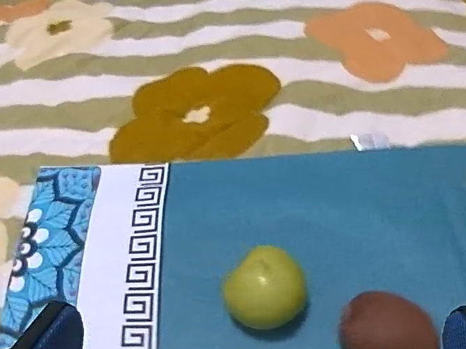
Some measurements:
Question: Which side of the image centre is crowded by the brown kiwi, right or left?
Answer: Right.

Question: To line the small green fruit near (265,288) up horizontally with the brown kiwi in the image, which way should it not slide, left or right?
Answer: Left.

